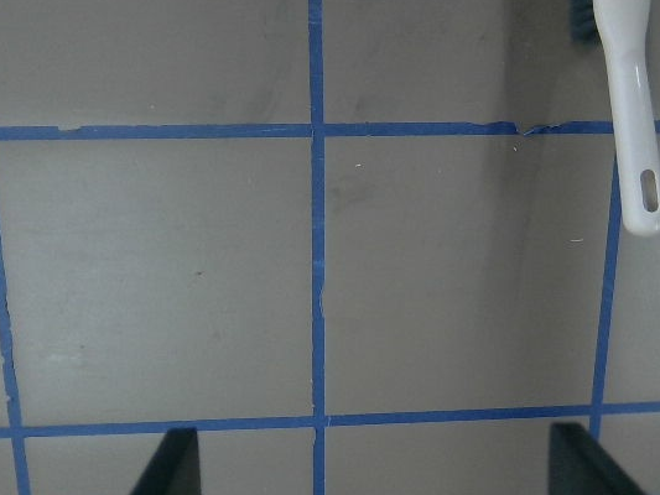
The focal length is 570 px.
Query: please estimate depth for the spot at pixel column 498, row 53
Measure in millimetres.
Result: 423 mm
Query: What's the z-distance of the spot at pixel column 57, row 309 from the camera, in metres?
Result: 0.45 m
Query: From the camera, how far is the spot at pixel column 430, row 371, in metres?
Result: 0.48 m
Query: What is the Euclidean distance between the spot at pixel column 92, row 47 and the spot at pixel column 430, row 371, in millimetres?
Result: 361 mm
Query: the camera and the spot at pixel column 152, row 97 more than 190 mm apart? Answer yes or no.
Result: yes
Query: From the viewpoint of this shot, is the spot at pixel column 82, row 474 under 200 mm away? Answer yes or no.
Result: no
